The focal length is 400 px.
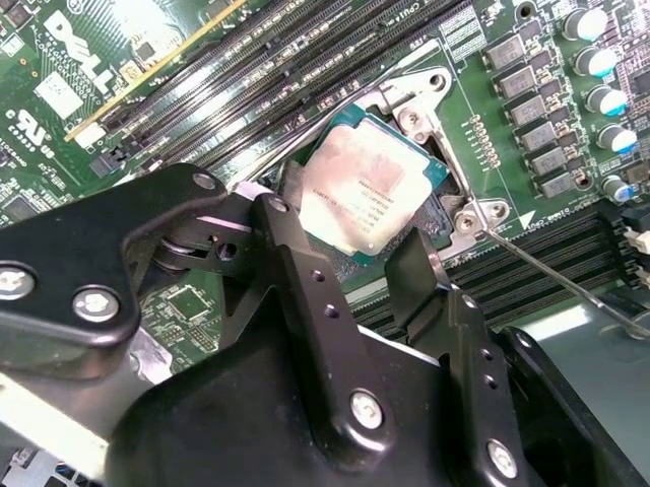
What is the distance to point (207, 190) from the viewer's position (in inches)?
3.95

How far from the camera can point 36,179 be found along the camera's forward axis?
160mm

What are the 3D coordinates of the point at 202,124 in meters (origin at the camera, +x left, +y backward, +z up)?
(0.043, -0.143, 0.042)

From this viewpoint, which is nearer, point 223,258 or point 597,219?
point 223,258

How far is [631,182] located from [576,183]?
18 mm

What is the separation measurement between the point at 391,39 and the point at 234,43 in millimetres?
50

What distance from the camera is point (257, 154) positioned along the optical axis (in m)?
0.15

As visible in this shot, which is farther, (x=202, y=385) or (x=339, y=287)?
(x=339, y=287)

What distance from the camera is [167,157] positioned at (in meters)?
0.15

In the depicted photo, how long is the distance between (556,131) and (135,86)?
0.15m

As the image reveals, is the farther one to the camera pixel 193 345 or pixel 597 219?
pixel 193 345

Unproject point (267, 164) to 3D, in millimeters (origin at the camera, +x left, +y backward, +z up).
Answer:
(21, -150, 29)

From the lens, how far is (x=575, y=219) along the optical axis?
15.3cm

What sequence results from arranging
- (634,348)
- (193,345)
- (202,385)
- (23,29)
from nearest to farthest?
(202,385), (23,29), (634,348), (193,345)

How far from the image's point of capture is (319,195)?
147 mm

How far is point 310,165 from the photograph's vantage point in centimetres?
14.3

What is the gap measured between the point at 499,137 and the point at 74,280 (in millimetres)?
136

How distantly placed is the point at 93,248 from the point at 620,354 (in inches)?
7.38

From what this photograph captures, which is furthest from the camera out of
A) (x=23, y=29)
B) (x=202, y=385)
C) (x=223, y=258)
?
(x=23, y=29)

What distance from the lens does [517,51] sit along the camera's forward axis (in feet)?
0.40

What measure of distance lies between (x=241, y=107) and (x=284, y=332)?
9.1 cm

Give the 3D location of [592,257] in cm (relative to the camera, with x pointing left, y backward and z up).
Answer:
(-10.8, -16.0, -0.6)

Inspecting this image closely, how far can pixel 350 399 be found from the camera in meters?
0.06
